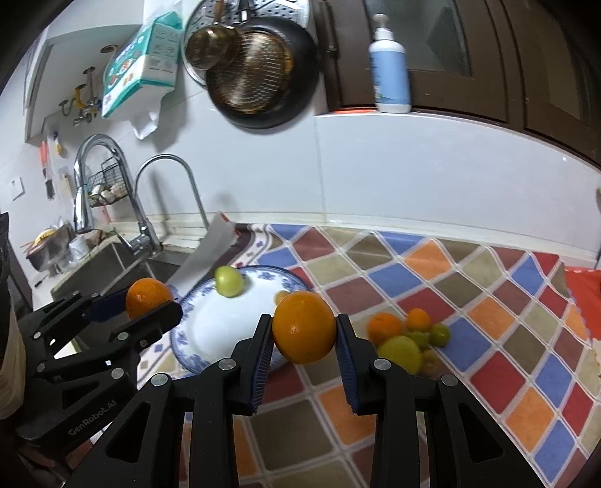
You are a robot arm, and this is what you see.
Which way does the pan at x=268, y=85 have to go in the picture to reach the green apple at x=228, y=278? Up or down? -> down
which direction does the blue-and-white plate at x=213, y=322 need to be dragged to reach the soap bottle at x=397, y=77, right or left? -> right
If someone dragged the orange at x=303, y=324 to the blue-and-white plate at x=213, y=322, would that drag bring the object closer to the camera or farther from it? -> farther
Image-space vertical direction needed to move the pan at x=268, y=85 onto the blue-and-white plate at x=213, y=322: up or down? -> down
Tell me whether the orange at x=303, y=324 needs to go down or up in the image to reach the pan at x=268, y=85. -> up
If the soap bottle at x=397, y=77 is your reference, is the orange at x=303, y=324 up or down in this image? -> down
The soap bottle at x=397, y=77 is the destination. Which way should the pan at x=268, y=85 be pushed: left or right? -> right
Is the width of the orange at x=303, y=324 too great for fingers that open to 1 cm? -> yes
